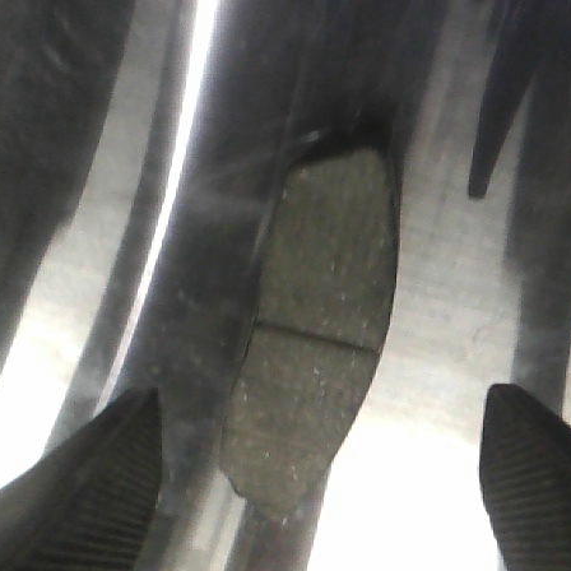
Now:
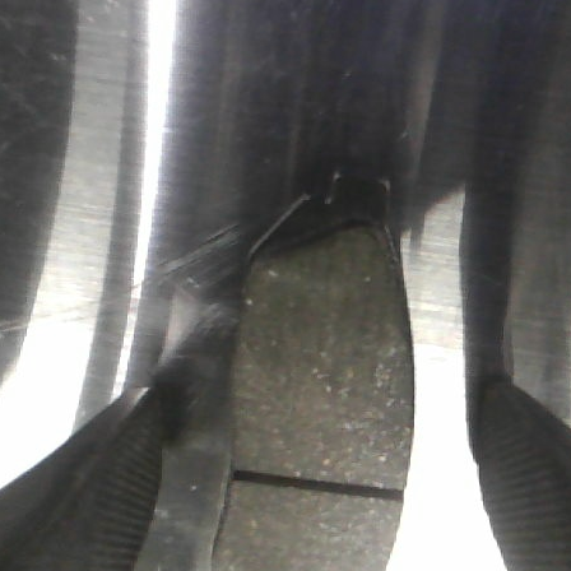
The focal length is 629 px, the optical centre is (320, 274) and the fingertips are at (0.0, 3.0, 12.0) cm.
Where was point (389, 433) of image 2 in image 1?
[372, 306]
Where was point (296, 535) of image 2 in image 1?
[295, 376]
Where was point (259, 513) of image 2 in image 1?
[271, 356]
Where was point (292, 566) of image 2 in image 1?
[289, 400]
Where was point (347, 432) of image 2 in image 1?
[342, 301]
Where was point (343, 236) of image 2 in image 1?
[357, 154]
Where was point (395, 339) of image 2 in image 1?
[385, 235]
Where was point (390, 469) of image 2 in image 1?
[369, 333]
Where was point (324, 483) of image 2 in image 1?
[321, 338]
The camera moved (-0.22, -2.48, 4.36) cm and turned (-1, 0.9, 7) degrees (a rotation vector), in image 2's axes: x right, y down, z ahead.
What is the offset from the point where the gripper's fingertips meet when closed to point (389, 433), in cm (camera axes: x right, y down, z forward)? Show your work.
Same point in image 1: (372, 306)
Lens distortion: small
Without the rotation = (372, 306) rotated by (1, -0.9, -7) degrees = (365, 289)
Parallax in y = 289 - 433 = -144 px
Pixels from centre = 289 - 274 = 15 px
Depth = (focal length · move down - pixels from centre · move ahead) / parallax = (629 · (-2.48) - 15 · 4.36) / (-144) = (-1559.92 - 65.4) / (-144) = -1625.32 / (-144) = 11.3 cm
Right of the camera = (x - centre x) · depth / focal length = (389 - 320) · 11.3 / 629 = 1.2 cm
Down from the camera = (y - centre y) · depth / focal length = (433 - 274) · 11.3 / 629 = 2.9 cm
Offset = (right, down, depth) - fingertips = (1.2, 2.9, 11.3) - (0.0, 3.0, 12.0) = (1.2, -0.1, -0.7) cm
Between the fingers? yes
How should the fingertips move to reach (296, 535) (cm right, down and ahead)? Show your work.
Same point in image 1: (295, 376)
Lens distortion: small
Without the rotation = (295, 376) rotated by (1, -0.9, -7) degrees = (297, 368)
Parallax in y = 368 - 535 = -167 px
Pixels from centre = 368 - 274 = 94 px
Depth = (focal length · move down - pixels from centre · move ahead) / parallax = (629 · (-2.48) - 94 · 4.36) / (-167) = (-1559.92 - 409.84) / (-167) = -1969.76 / (-167) = 11.8 cm
Right of the camera = (x - centre x) · depth / focal length = (296 - 320) · 11.8 / 629 = -0.5 cm
Down from the camera = (y - centre y) · depth / focal length = (535 - 274) · 11.8 / 629 = 4.9 cm
Offset = (right, down, depth) - fingertips = (-0.5, 4.9, 11.8) - (0.0, 3.0, 12.0) = (-0.5, 1.9, -0.2) cm
Between the fingers? maybe
